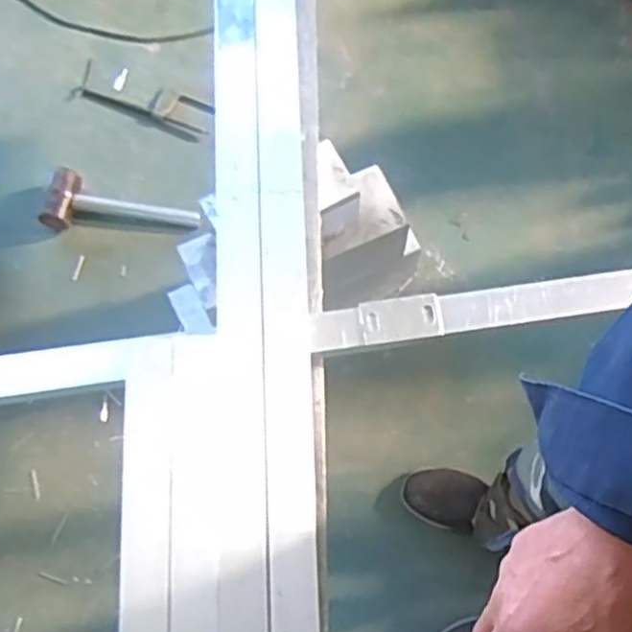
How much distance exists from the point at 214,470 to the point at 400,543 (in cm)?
50.0

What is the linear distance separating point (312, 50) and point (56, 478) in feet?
2.562

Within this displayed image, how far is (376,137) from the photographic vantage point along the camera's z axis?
1.454 metres

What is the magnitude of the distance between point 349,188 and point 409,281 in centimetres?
31.7

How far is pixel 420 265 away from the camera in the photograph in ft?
4.521

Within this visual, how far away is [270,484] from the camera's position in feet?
2.575

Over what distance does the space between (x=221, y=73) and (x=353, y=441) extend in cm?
61.1

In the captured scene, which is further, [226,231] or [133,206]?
[133,206]

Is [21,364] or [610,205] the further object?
[610,205]

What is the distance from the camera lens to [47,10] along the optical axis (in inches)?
62.29

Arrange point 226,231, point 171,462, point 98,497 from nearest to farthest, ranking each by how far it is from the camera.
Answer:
point 171,462 → point 226,231 → point 98,497

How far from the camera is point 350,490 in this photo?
121.4cm

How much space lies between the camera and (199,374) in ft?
2.749

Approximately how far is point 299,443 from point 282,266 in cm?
20.6

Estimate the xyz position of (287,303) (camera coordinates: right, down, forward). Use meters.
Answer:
(-0.033, -0.013, 0.876)

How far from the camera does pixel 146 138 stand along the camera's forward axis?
4.859 feet

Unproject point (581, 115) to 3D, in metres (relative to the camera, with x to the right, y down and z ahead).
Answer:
(0.517, -0.387, 1.472)

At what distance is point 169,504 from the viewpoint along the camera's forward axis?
789 millimetres

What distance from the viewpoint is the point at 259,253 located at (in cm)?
86.4

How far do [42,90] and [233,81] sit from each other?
2.385ft

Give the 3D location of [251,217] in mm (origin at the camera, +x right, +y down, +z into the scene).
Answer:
(-71, -110, 867)

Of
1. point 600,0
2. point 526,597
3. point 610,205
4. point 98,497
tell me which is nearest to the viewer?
point 526,597

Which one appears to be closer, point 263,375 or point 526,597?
point 526,597
